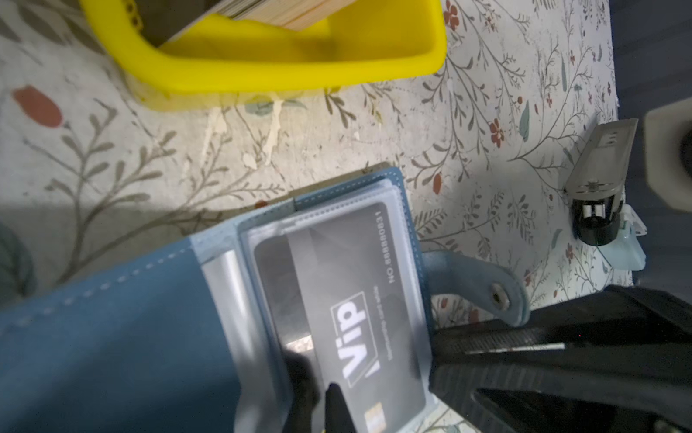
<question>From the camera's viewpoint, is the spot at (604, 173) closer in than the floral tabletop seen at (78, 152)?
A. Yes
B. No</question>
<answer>B.</answer>
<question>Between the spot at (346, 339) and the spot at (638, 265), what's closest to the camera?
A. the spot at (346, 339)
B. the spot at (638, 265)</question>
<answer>A.</answer>
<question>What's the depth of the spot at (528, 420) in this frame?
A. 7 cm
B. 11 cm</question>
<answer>B.</answer>
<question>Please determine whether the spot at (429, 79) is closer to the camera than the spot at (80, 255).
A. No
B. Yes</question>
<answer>A.</answer>
